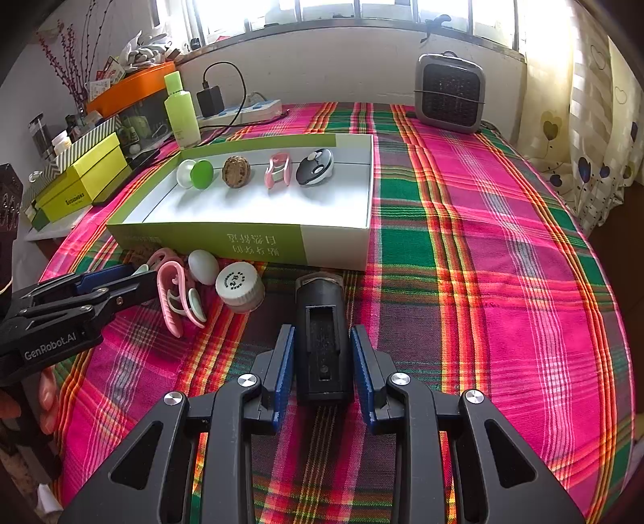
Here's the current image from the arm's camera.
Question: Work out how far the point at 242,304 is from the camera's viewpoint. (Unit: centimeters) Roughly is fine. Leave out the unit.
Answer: 14

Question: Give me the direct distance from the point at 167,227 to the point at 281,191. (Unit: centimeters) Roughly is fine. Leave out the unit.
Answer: 11

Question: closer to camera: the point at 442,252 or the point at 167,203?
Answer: point at 442,252

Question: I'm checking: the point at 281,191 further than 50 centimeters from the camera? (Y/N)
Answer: N

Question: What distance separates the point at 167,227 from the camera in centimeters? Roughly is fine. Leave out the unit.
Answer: 16

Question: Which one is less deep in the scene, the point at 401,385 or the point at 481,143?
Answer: point at 401,385

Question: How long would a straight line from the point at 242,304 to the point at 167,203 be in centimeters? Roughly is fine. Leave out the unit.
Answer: 20

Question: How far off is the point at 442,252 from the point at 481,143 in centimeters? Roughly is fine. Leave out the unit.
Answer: 29

